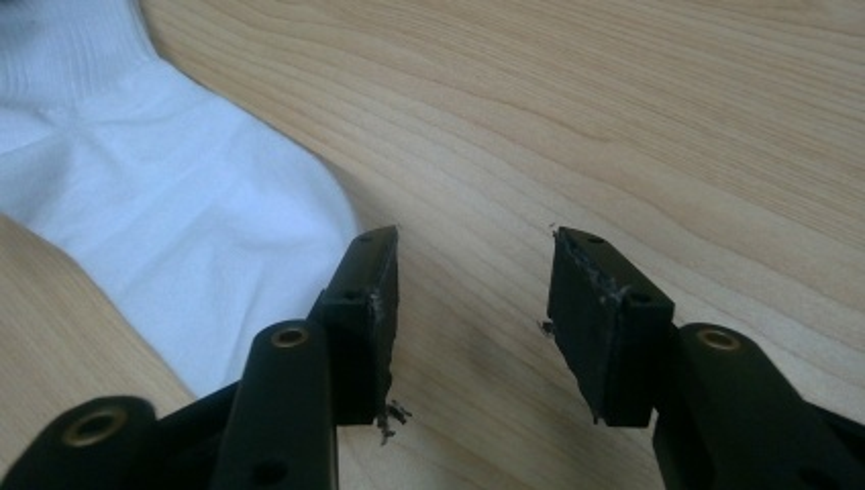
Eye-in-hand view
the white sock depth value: 16.4 centimetres.
